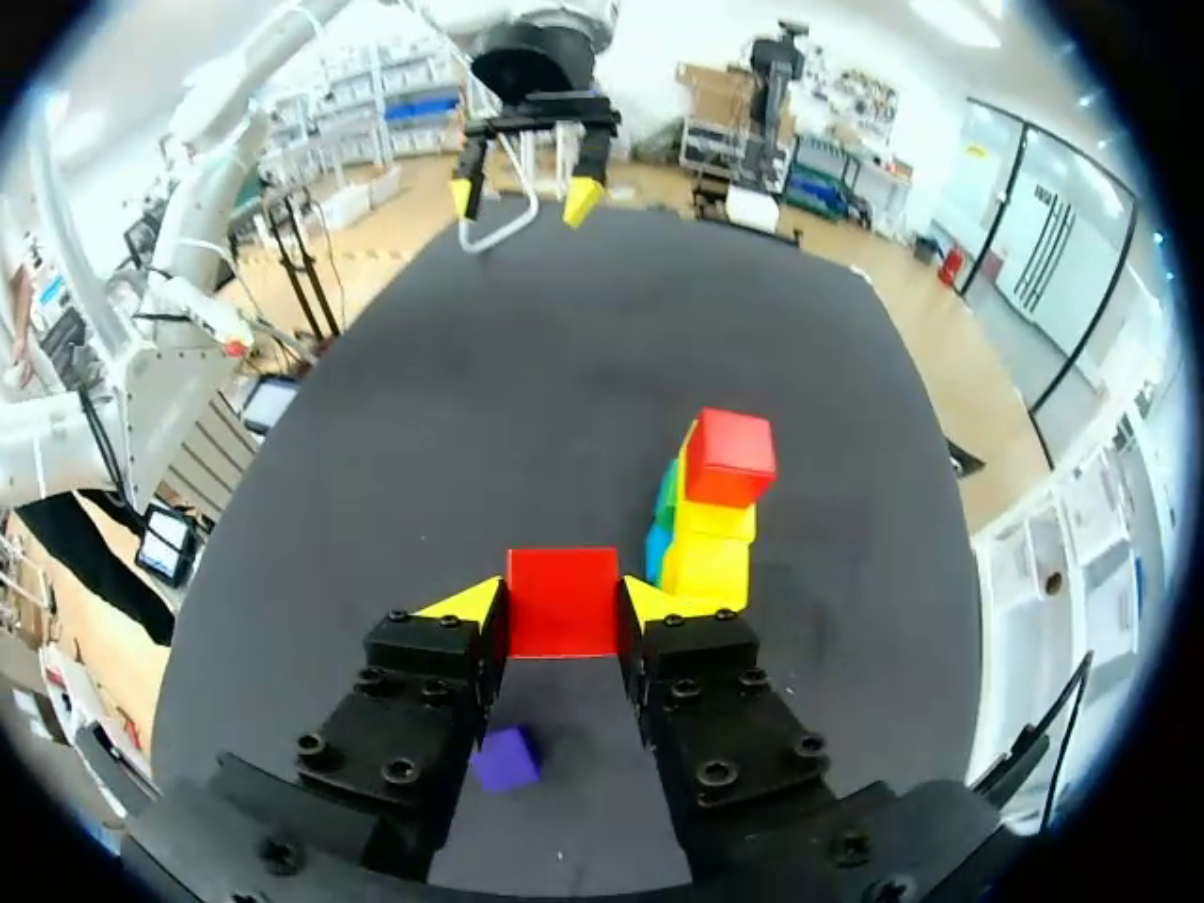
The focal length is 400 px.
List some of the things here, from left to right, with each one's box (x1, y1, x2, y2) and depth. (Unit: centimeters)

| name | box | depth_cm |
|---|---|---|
| purple cube | [470, 726, 540, 794] | 14.1 |
| blue cube | [645, 523, 672, 587] | 21.7 |
| green cube | [653, 459, 679, 534] | 20.9 |
| yellow cube | [662, 532, 749, 611] | 14.5 |
| yellow cube | [673, 421, 756, 544] | 15.6 |
| white shelf | [679, 117, 792, 192] | 244.4 |

